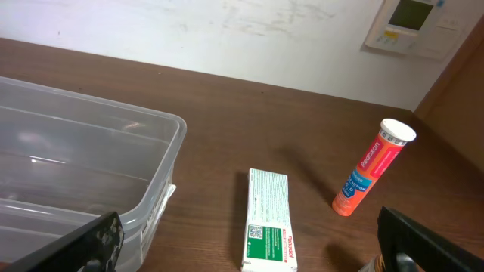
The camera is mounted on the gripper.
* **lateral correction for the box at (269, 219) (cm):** right by 3.0
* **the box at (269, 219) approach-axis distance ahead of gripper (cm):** 12.4
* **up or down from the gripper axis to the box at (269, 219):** down
